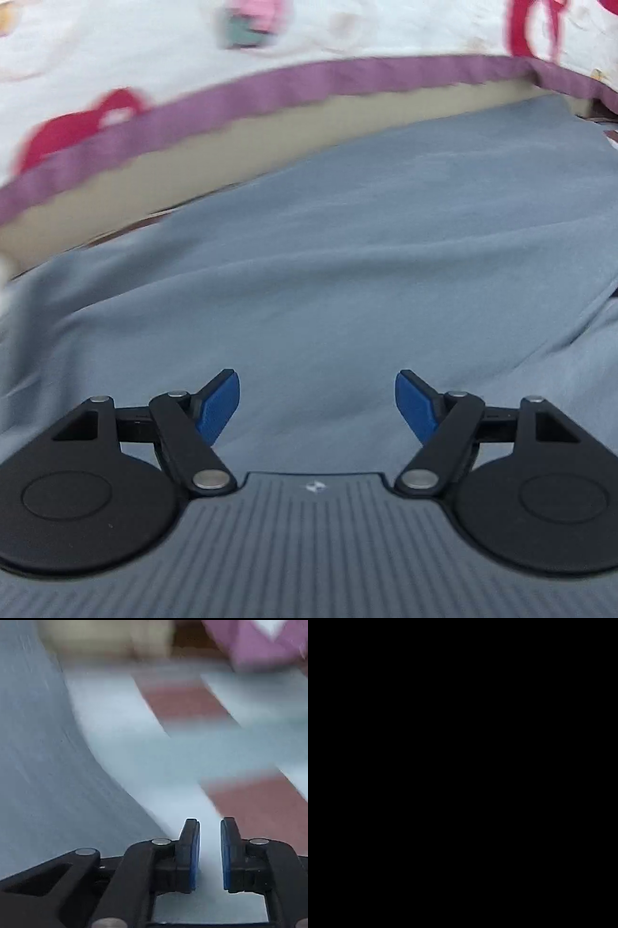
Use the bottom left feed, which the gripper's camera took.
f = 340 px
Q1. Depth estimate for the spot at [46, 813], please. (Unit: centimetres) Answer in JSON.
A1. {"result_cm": 16.2}

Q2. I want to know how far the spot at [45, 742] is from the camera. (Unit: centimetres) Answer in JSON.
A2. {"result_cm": 19.7}

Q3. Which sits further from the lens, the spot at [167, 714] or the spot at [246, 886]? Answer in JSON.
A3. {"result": "spot at [167, 714]"}

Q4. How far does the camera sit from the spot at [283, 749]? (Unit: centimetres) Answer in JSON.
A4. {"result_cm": 23.2}

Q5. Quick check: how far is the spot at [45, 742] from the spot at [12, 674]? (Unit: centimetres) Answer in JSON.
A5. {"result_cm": 8.3}

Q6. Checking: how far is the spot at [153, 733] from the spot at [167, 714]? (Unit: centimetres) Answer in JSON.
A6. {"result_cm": 2.5}

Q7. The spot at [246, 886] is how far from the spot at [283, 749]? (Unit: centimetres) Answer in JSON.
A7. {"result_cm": 16.2}

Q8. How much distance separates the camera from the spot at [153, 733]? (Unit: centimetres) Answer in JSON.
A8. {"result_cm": 22.1}

